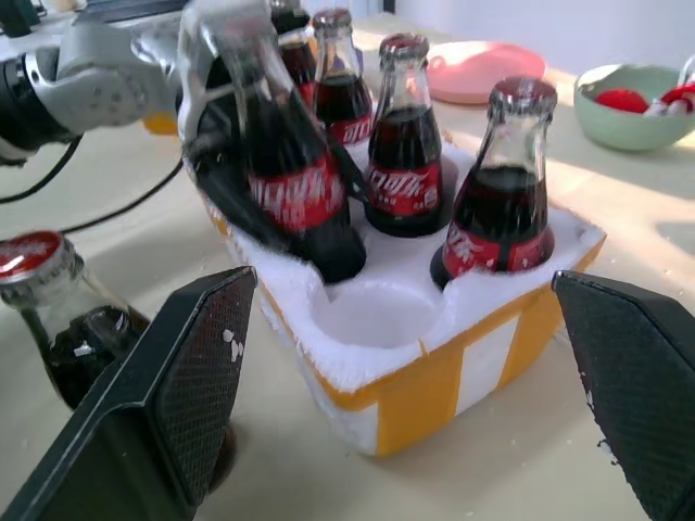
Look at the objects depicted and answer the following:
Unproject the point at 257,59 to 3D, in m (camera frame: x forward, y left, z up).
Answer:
(0.205, 0.041, 0.096)

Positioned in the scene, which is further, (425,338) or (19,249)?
(425,338)

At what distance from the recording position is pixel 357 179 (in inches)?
10.34

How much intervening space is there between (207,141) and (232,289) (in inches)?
6.67

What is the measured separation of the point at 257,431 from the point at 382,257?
132 mm

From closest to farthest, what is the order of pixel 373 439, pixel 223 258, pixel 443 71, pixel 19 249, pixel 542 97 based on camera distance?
pixel 19 249 → pixel 542 97 → pixel 373 439 → pixel 223 258 → pixel 443 71

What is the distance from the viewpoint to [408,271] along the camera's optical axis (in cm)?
26.5

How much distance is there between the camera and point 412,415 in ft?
0.71

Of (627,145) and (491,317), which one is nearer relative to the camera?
(491,317)

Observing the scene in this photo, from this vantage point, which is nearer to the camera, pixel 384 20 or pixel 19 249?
pixel 19 249

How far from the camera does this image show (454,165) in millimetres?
295

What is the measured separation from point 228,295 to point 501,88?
16.1 centimetres

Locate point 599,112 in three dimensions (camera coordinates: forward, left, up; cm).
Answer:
(42.9, -25.7, 14.8)

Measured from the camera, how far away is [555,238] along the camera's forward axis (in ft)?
0.75

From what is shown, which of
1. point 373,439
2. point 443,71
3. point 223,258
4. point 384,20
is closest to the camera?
point 373,439

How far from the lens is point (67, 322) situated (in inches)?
6.44

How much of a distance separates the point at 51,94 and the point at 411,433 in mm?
302

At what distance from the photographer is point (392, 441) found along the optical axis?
229mm

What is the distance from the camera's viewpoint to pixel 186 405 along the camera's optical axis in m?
0.07

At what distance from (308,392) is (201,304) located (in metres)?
0.22

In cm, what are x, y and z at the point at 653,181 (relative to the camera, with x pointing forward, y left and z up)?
(41.3, -29.9, 7.5)

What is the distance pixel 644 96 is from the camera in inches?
19.07

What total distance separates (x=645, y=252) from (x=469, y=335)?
242 mm
